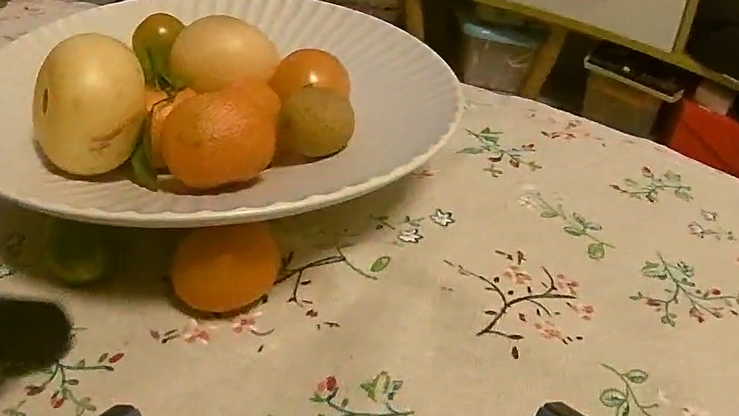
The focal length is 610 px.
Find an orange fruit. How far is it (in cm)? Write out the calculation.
Pixel: (228, 266)
Opposite edges: (170, 274), (280, 265)
Apparent span = √((280 - 170)² + (274 - 265)²) = 110 px
True span ≈ 3.4 cm
Distance = focal length · true span / apparent span = 610 · 3.4 / 110 = 18.9 cm
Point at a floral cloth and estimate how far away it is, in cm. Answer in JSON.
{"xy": [557, 258], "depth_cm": 22.2}
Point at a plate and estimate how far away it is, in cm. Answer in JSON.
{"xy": [404, 90], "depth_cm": 25.3}
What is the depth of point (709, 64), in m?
0.850
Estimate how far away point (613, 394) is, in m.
0.172
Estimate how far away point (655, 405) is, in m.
0.170
